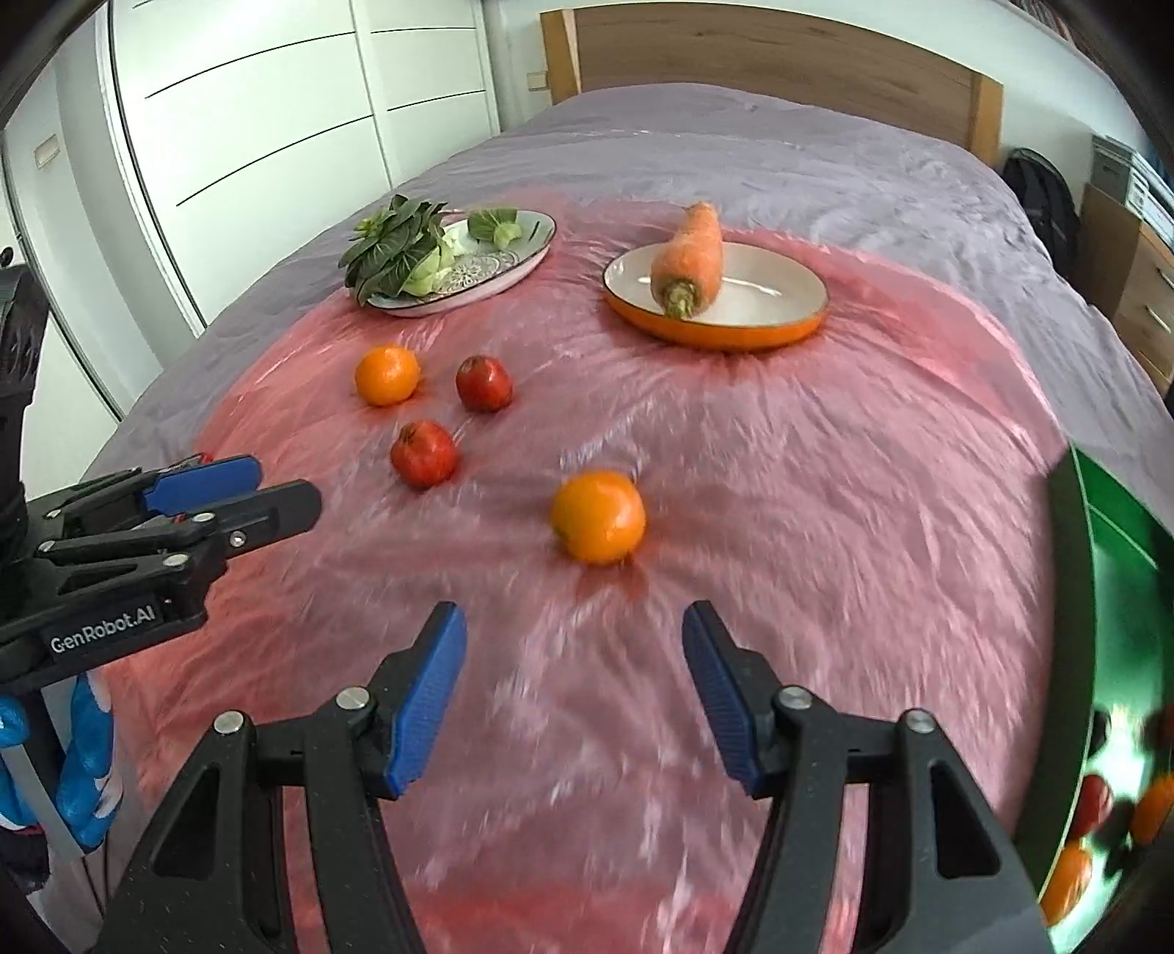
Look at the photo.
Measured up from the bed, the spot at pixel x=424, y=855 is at 0 mm.
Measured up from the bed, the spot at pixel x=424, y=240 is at 53 mm.
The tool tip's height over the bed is 31 mm.
